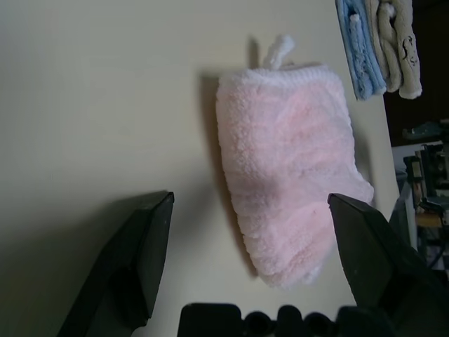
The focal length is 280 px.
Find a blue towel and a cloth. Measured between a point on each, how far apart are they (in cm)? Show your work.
Blue towel: at (368, 82), depth ≈ 43.9 cm
Cloth: at (393, 38), depth ≈ 40.5 cm
Offset across the image ≈ 5.8 cm
Depth offset = 43.9 − 40.5 = 3.4 cm
Straight-line distance = √(offset across the image² + depth offset²) = √(5.8² + 3.4²) = 6.7 cm
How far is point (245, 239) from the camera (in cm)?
16.4
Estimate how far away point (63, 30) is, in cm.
9.7
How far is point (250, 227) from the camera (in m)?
0.157
